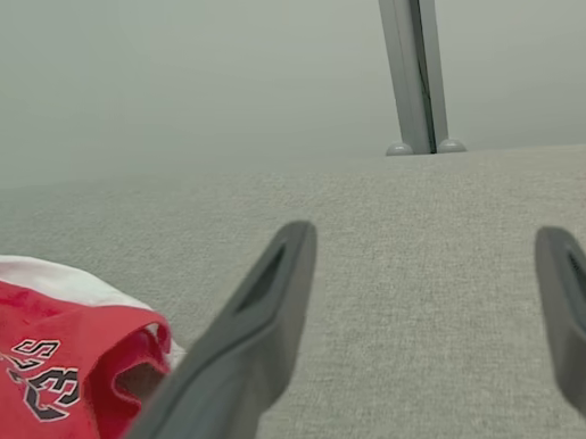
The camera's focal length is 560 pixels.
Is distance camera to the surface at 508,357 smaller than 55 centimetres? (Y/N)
Y
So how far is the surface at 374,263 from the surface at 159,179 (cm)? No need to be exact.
27
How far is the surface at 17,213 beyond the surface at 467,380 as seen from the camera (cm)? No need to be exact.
29
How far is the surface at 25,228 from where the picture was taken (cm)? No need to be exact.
48
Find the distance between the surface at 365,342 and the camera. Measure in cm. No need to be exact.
26
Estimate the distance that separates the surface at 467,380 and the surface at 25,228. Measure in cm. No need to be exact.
37
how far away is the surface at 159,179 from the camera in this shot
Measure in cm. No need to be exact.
52
